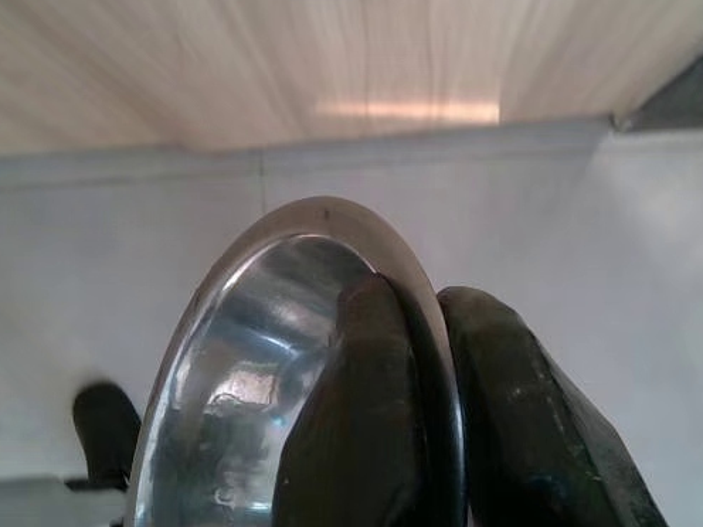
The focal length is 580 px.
The steel bowl near [230, 405]: less than 10 inches from camera?
1) No 2) Yes
2

Give me the direct distance from pixel [510, 55] to the steel bowl near [230, 405].
1) 25.3 inches 2) 16.0 inches
2

What's the distance between pixel [612, 199] and pixel [567, 252]?
1) 6.5 inches 2) 13.6 inches 3) 3.1 inches
3

I'd like to know which is nearer the camera: pixel [401, 322] or pixel [612, 199].
1) pixel [401, 322] 2) pixel [612, 199]
1

